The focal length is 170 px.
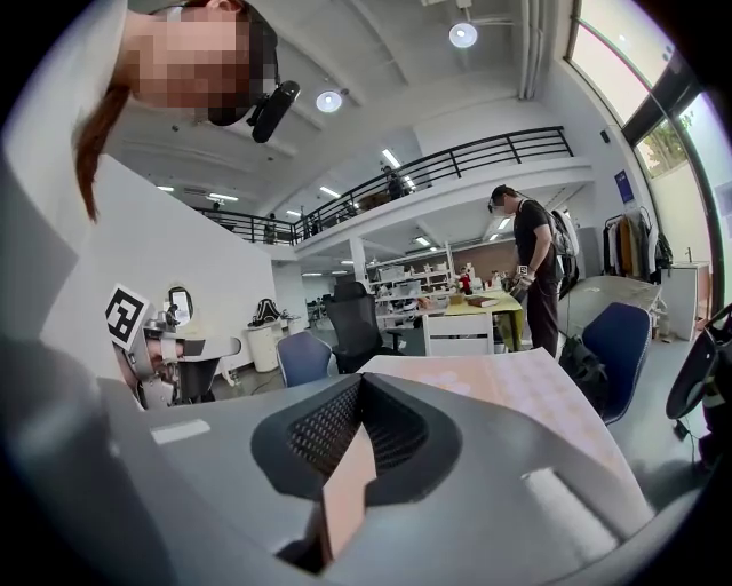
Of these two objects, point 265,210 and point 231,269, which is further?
point 265,210

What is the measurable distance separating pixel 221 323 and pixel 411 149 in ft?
21.99

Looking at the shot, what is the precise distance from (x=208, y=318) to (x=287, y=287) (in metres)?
4.03

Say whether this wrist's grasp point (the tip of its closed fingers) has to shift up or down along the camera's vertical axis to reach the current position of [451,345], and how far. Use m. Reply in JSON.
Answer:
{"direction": "down", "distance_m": 0.246}

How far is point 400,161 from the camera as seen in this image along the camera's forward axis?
208.13 inches

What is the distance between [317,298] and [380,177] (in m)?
5.31

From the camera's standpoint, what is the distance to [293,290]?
6226 millimetres

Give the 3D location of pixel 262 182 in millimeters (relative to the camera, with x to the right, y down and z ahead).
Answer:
(-4128, -4314, 5707)

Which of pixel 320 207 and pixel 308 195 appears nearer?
pixel 320 207

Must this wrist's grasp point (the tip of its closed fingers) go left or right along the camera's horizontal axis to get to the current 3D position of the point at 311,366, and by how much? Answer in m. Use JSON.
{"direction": "left", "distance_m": 0.373}

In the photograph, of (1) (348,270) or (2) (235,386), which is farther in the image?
(1) (348,270)

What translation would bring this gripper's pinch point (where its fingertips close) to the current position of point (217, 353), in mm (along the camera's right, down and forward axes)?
(-180, 28, 67)

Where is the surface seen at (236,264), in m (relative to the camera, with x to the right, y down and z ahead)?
(-2.238, -0.429, 2.584)

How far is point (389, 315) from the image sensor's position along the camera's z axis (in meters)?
3.88

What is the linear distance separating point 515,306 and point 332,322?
5.252 ft

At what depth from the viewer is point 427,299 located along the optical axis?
4.17 meters

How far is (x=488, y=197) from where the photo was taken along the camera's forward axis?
2547 millimetres

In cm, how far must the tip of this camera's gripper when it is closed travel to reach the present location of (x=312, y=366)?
121.5

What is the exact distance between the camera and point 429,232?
4.89m

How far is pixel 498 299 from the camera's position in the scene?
4.589 ft

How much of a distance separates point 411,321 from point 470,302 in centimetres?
259.0

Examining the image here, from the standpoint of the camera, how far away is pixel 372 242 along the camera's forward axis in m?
5.32

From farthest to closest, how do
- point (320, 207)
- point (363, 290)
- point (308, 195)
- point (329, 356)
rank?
point (308, 195) → point (320, 207) → point (363, 290) → point (329, 356)

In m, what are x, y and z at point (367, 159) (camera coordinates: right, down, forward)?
(0.089, -4.411, 5.058)

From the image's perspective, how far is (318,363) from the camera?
3.907ft

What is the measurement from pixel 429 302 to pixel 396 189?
2880 millimetres

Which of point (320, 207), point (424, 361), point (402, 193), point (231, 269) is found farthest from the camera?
point (320, 207)
